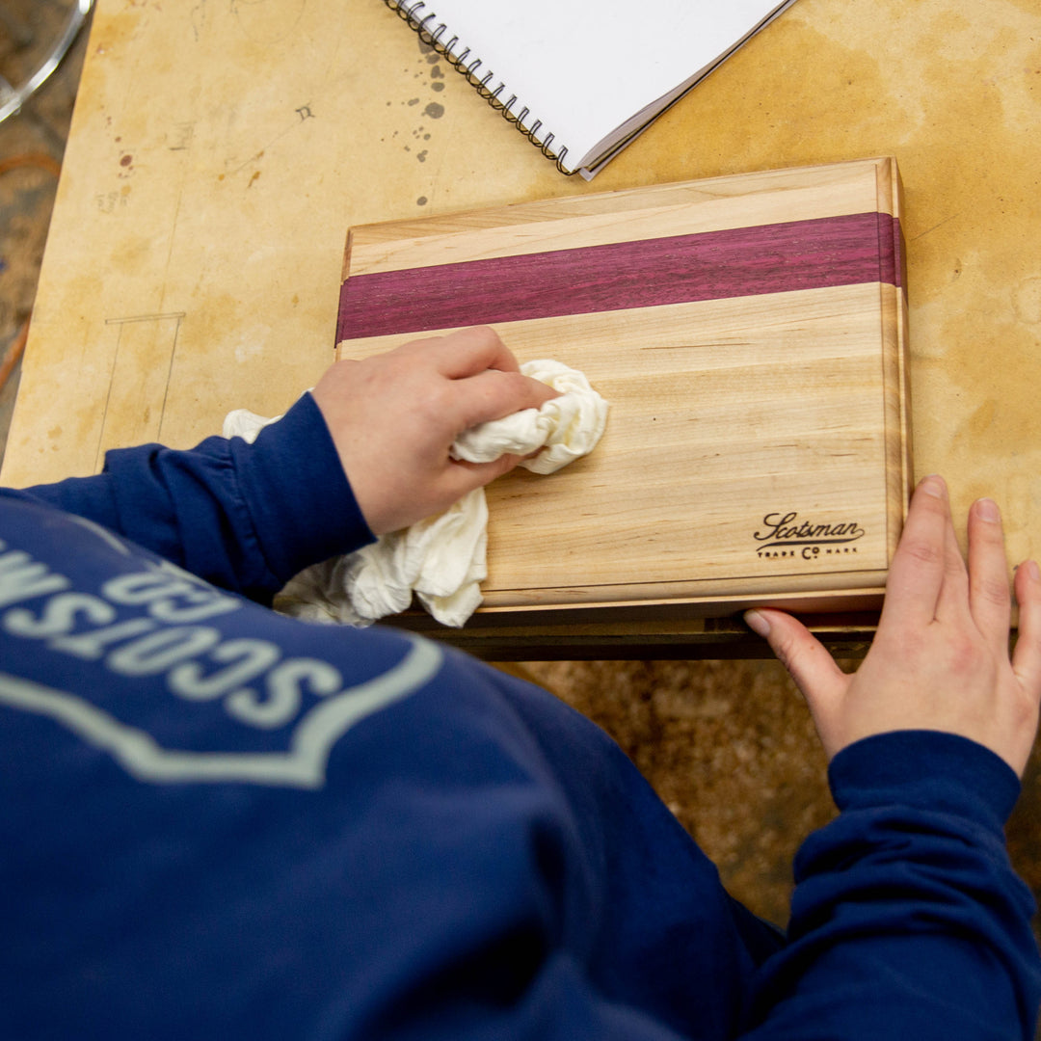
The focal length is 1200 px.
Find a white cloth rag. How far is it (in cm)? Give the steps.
Position in the image: (451, 532)
Endpoints: (298, 616), (600, 398)
Span in the image = sqrt((600 - 298)^2 + (616 - 398)^2) = 372 px
Real span: about 22.5 cm
Distance = focal length * real span / span in the image = 1200 * 22.5 / 372 = 72.6 cm
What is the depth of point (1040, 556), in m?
0.715
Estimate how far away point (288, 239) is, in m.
0.914
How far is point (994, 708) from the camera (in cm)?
64.0
